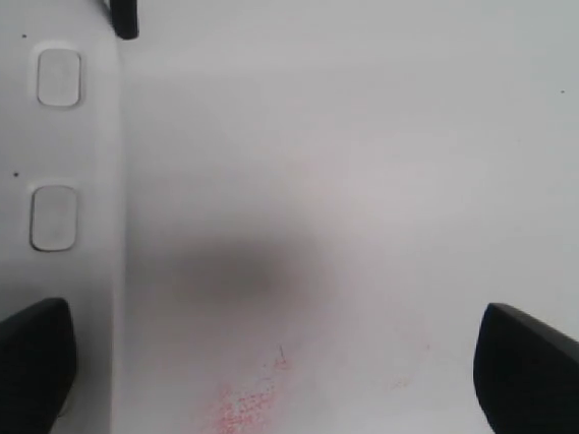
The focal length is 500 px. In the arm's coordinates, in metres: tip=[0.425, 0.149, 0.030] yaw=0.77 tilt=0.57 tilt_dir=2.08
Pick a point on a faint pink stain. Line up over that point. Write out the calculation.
Faint pink stain: at (239, 417)
Where the gripper would land: (246, 351)
Gap right in the image ~ -0.002 m
Gap up in the image ~ -0.021 m
Image right, in the arm's axes = (cos(yaw), sin(yaw)) = (cos(0.77), sin(0.77)) = (0.718, 0.696)
Image up, in the arm's axes = (-sin(yaw), cos(yaw)) = (-0.696, 0.718)
Move = gap right * image right + gap up * image up = -0.002 * (0.718, 0.696) + (-0.021) * (-0.696, 0.718) = (0.013, -0.016) m
Goal = tip + move = (0.425, 0.149) + (0.013, -0.016) = (0.438, 0.133) m
Distance to move = sqrt(0.013**2 + (-0.016)**2) = 0.021 m
Lined up already (within 0.02 m)? 0.021 >= 0.02, so no
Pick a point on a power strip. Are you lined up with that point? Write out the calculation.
Power strip: at (5, 141)
Where the gripper would land: (246, 351)
Gap right in the image ~ -0.072 m
Gap up in the image ~ 0.058 m
Image right, in the arm's axes = (cos(yaw), sin(yaw)) = (cos(0.77), sin(0.77)) = (0.718, 0.696)
Image up, in the arm's axes = (-sin(yaw), cos(yaw)) = (-0.696, 0.718)
Move = gap right * image right + gap up * image up = -0.072 * (0.718, 0.696) + 0.058 * (-0.696, 0.718) = (-0.092, -0.008) m
Goal = tip + move = (0.425, 0.149) + (-0.092, -0.008) = (0.333, 0.141) m
Distance to move = sqrt((-0.092)**2 + (-0.008)**2) = 0.092 m
Lined up (within 0.02 m)? 0.092 >= 0.02, so no
